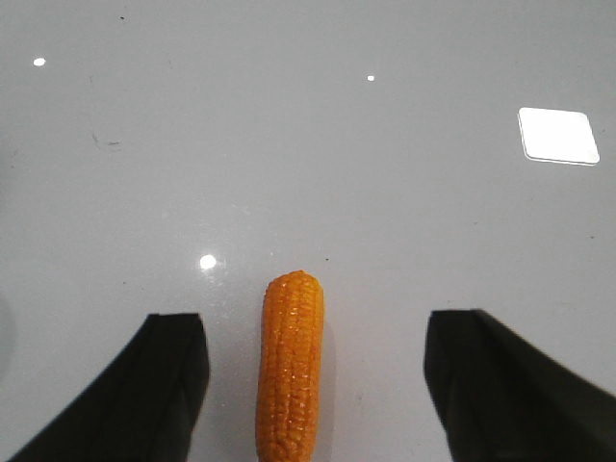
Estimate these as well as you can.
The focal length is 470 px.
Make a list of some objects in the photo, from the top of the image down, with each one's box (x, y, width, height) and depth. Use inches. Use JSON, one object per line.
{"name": "white square", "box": [519, 108, 81, 58], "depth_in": 19.0}
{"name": "orange textured cylinder", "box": [256, 270, 68, 192], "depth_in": 11.3}

